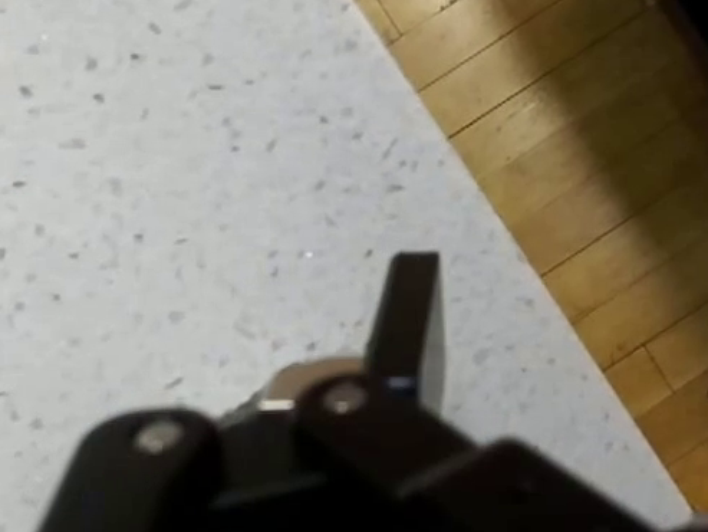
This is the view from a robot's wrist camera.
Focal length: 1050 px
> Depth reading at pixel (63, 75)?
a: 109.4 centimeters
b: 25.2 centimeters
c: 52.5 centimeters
b
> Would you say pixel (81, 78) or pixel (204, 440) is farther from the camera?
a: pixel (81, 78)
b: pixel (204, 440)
a
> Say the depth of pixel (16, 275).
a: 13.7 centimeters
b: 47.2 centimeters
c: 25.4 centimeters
c
